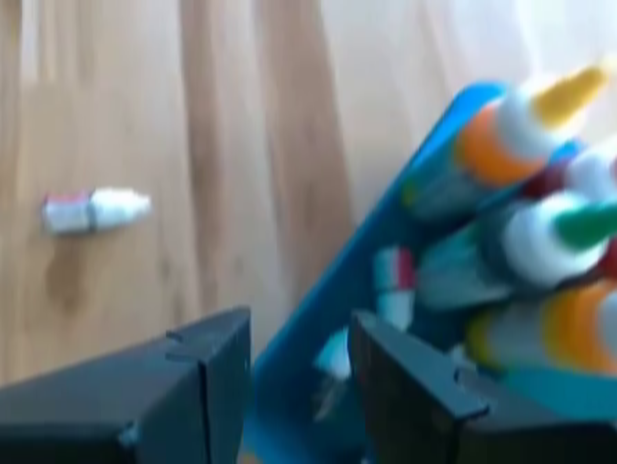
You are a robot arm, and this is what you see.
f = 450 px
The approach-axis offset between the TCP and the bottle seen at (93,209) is 0.112 metres.
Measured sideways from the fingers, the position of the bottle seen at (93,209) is 0.092 metres to the left.
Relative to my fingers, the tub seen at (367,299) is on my right.
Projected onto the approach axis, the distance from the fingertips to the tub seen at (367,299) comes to 0.113 metres.
